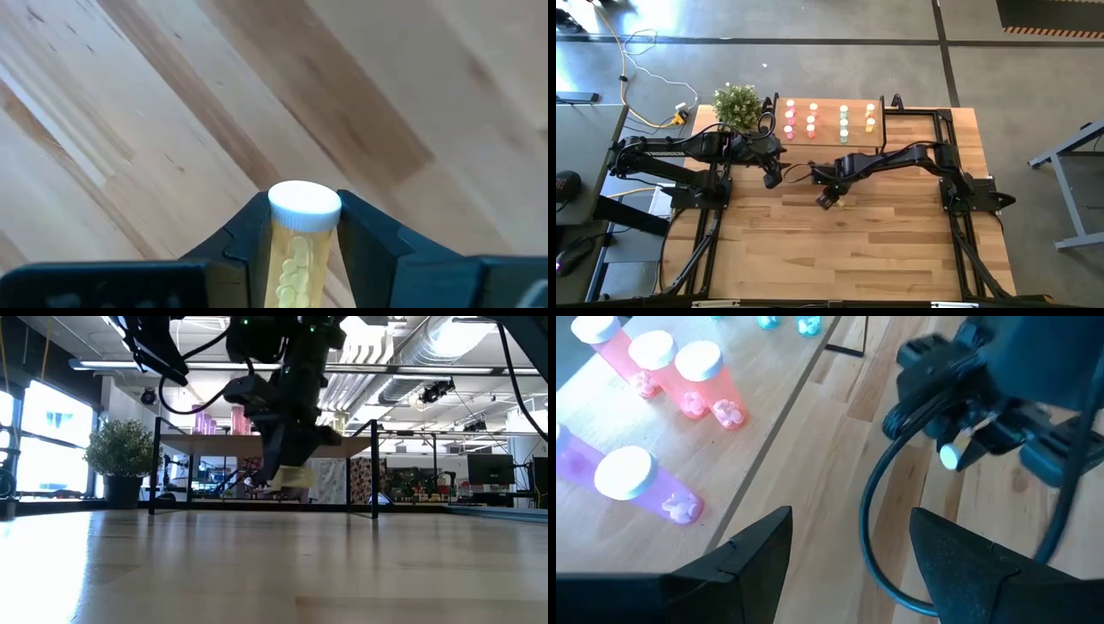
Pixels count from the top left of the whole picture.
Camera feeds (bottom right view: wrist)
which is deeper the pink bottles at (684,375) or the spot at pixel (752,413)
Farther: the spot at pixel (752,413)

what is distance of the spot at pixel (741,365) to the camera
I'd say 24.0 centimetres.

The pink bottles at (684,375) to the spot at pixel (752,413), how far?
Around 6.2 centimetres, point to point.

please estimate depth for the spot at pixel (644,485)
It's roughly 13.0 centimetres from the lens.

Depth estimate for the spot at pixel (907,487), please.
Around 33.9 centimetres.

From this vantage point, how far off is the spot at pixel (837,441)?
The spot at pixel (837,441) sits about 37.2 centimetres away.

